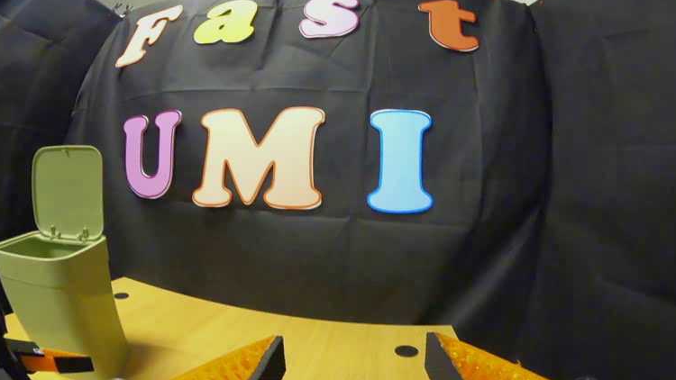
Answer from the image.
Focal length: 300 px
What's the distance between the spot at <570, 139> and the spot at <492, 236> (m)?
0.407
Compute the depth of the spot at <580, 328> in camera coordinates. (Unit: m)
0.453
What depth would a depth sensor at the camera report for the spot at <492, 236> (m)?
0.699
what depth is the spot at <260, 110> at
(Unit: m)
0.780
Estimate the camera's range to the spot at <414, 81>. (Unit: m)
0.756
